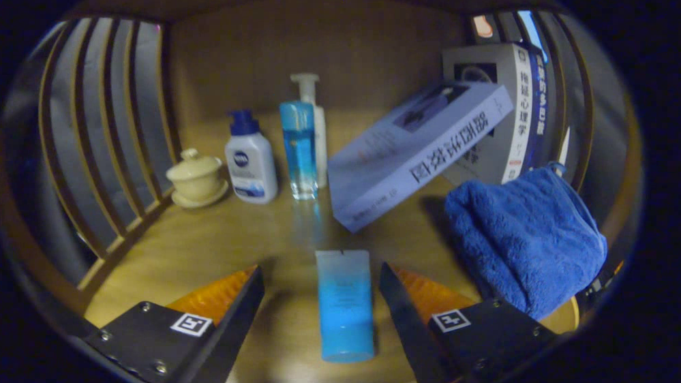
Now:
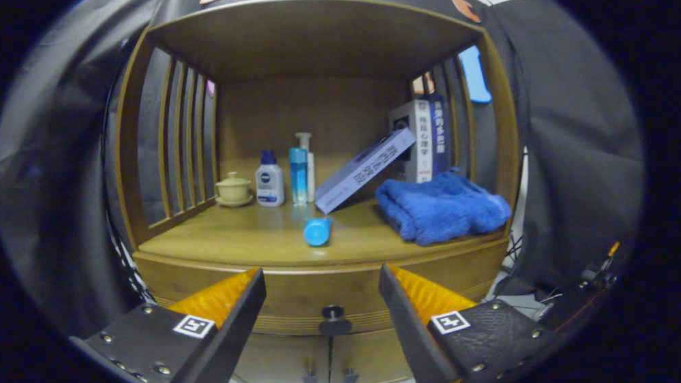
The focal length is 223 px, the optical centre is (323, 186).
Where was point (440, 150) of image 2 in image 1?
[539, 130]
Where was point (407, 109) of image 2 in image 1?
[493, 54]
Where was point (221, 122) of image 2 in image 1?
[173, 72]
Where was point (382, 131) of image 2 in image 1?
[434, 76]
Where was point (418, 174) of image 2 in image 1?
[508, 165]
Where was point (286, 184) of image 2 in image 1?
[279, 165]
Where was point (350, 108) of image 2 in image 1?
[383, 37]
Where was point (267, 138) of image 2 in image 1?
[245, 86]
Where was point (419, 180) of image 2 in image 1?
[507, 175]
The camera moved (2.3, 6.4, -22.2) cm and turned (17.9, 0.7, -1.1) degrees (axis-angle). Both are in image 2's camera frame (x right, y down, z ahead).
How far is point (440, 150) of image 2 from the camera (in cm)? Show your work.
Match in image 1: (539, 130)
Lens distortion: too large to triangulate
Depth by eye ≈ 40.2 cm
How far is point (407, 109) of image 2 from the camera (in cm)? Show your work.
Match in image 1: (493, 54)
Lens distortion: too large to triangulate
Depth by eye ≈ 43.3 cm
